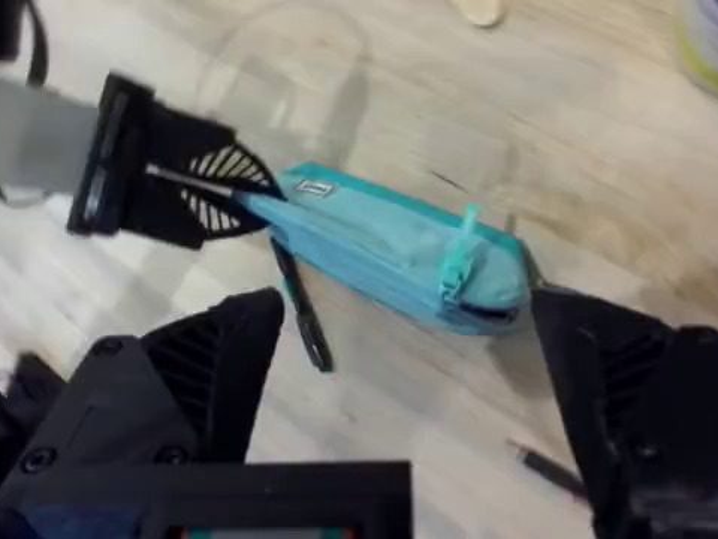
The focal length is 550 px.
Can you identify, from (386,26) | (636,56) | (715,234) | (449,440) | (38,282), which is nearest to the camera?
(715,234)

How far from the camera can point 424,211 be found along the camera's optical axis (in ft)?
1.276

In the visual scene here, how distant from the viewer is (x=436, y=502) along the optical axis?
0.426 meters

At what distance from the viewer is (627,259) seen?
36.6cm

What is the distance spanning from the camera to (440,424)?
427 millimetres

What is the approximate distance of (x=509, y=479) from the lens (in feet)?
1.314

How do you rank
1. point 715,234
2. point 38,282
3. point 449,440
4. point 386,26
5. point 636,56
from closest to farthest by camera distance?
point 715,234 → point 636,56 → point 449,440 → point 386,26 → point 38,282

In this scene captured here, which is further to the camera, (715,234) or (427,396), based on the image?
(427,396)

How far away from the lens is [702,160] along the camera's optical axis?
34.6 cm

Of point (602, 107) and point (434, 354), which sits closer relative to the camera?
point (602, 107)

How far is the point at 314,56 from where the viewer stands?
0.491 metres

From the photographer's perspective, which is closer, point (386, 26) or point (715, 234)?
point (715, 234)

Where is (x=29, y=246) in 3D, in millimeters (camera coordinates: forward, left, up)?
(660, 377, 27)

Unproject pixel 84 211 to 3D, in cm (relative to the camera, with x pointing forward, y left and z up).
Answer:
(35.3, 16.9, 3.6)

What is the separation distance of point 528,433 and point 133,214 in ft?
1.027

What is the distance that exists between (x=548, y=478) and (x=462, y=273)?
17.1cm

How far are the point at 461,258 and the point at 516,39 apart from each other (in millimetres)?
192

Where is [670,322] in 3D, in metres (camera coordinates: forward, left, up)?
(0.352, -0.209, -0.036)

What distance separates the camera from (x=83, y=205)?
13.86 inches

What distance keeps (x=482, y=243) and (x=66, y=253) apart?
488mm

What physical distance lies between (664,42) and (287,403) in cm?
40.9

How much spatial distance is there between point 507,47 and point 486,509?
0.352m

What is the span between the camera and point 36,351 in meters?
0.648
